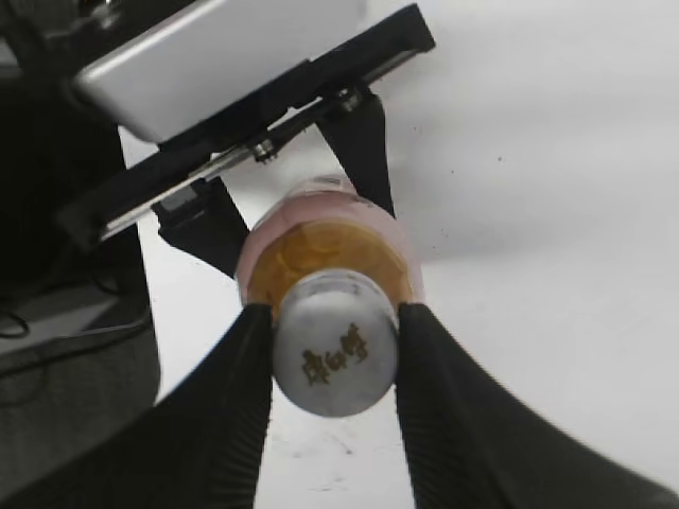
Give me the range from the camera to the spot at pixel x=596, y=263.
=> Somewhere near 34.2 cm.
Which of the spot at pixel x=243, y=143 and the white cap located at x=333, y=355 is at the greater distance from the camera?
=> Looks like the spot at pixel x=243, y=143.
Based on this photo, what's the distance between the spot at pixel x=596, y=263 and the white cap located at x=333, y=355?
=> About 28.4 cm apart.
